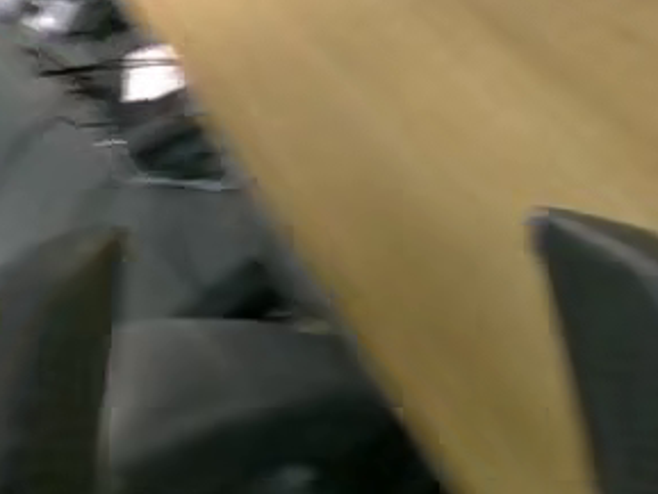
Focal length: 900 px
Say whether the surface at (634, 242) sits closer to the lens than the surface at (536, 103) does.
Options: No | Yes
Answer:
Yes
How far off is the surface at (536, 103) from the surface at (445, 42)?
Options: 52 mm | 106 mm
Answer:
52 mm
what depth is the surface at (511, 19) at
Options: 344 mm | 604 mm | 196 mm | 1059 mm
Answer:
344 mm
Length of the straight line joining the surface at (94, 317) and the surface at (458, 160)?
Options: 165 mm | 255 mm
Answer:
255 mm
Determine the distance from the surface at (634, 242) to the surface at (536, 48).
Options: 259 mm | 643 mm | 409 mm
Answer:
259 mm
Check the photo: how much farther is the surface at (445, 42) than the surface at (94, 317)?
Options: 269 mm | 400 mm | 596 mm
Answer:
269 mm
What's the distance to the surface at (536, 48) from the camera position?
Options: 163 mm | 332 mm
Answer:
332 mm
